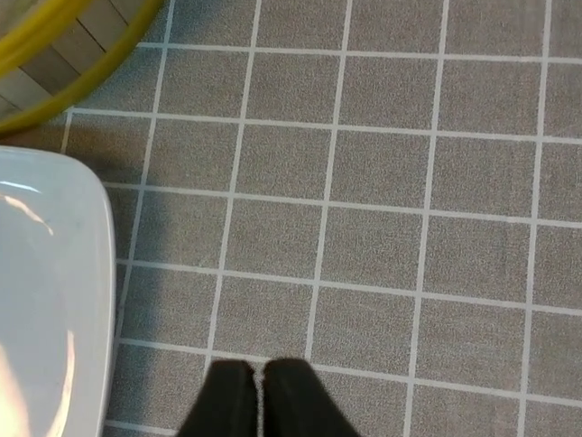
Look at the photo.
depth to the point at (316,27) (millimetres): 421
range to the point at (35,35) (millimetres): 365
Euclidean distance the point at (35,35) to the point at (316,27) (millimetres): 141
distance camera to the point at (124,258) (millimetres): 408
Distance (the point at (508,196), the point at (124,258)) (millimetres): 188
